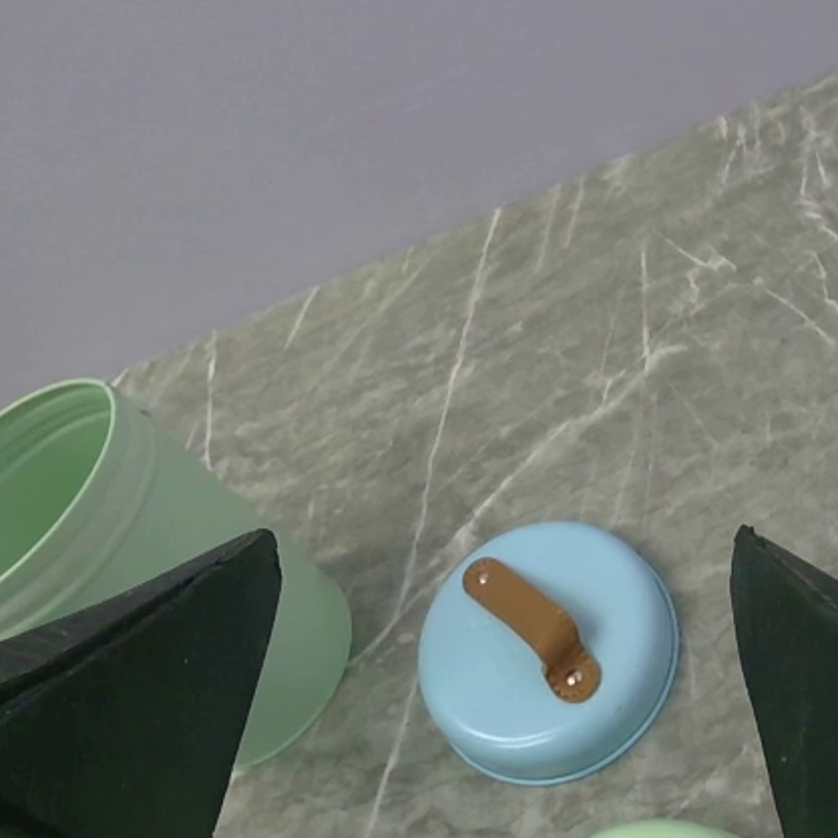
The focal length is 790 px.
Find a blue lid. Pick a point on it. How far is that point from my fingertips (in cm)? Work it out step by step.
Where the fingertips would meet: pixel (499, 552), depth ≈ 14.9 cm
Blue lid: pixel (493, 700), depth ≈ 30.4 cm
Forward = object depth − fingertip depth = 30.4 − 14.9 = 15.5 cm
Right of the fingertips ≈ -0.8 cm
Down from the fingertips ≈ 7.7 cm
Total distance = √(forward² + right² + down²) = √(15.5² + (-0.8)² + 7.7²) = 17.3 cm
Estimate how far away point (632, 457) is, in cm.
38.0
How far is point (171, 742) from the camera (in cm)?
10.6
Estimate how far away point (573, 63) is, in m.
0.49
